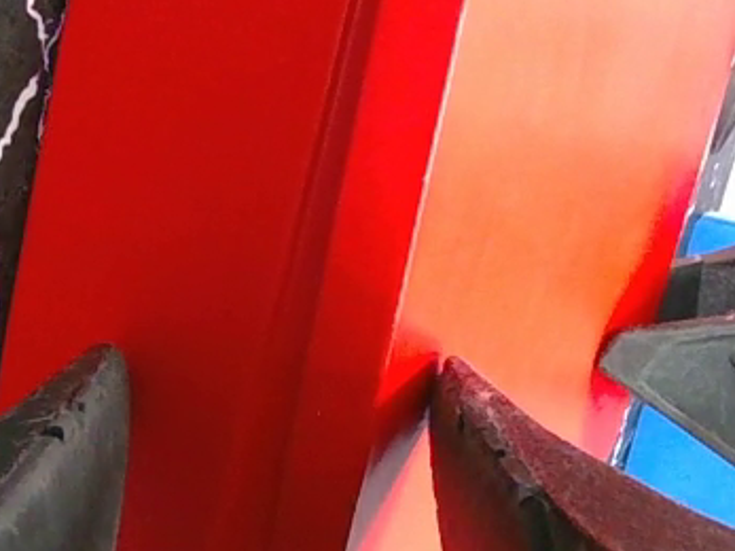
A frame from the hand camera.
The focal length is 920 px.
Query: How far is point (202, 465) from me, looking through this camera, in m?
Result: 0.137
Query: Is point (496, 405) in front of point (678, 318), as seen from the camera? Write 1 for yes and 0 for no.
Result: 1
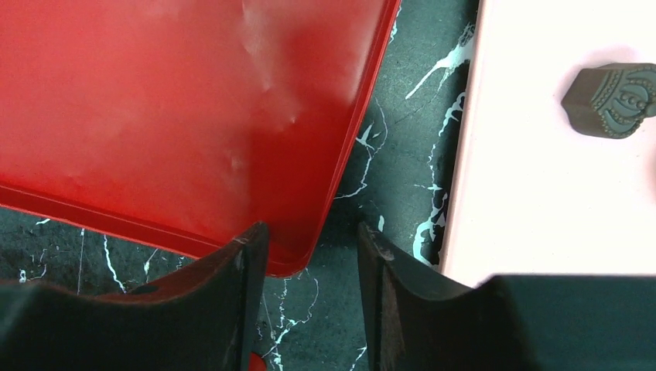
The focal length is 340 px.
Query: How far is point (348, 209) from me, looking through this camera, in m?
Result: 0.150
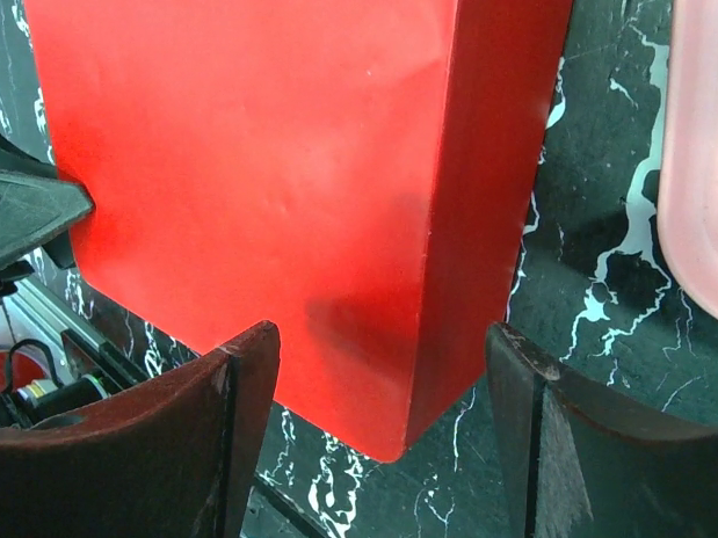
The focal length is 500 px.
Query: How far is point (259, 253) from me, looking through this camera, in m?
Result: 0.170
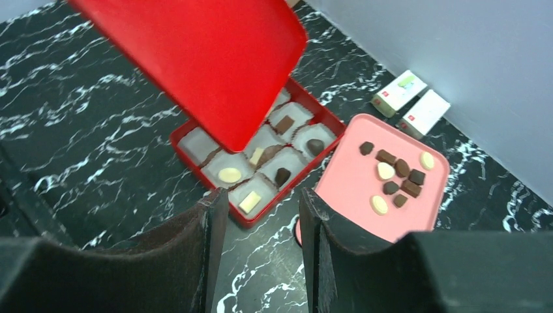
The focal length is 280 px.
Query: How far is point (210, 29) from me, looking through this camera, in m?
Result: 0.302
